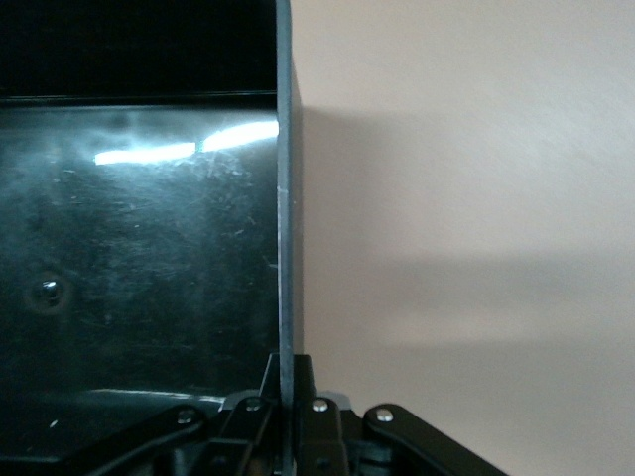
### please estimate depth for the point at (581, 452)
23.6cm

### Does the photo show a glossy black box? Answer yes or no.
yes

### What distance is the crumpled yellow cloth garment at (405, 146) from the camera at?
I can't tell, because I don't see any crumpled yellow cloth garment.

